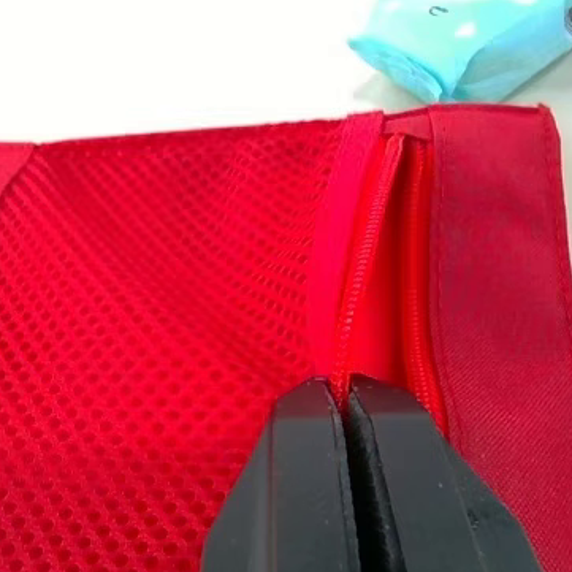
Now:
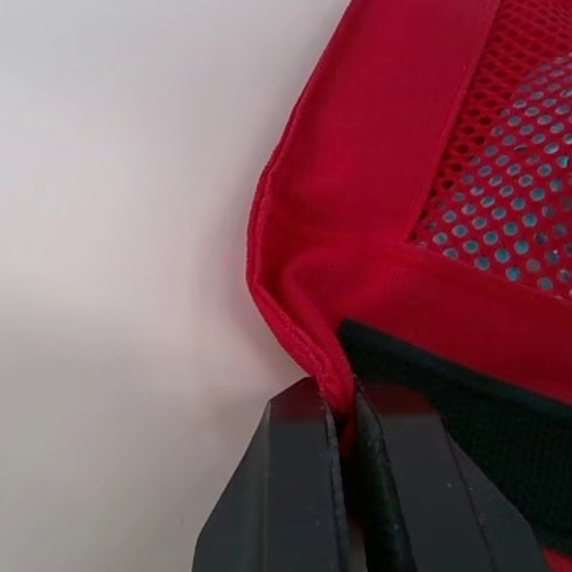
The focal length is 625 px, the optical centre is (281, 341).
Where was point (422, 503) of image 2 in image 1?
on the gripper
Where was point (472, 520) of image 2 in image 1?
on the gripper
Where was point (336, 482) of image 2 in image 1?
on the gripper
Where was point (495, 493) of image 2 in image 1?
on the gripper
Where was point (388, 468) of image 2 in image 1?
on the gripper
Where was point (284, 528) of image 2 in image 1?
on the gripper
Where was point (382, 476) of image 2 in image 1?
on the gripper
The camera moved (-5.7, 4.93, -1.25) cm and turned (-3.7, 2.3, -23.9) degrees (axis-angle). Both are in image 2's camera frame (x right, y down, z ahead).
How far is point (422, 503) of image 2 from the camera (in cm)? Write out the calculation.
Same point in image 1: it moves with the camera, so can't triangulate
Depth by eye ≈ 6.5 cm
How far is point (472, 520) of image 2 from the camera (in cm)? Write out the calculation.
Same point in image 1: it moves with the camera, so can't triangulate
Depth by eye ≈ 6.4 cm
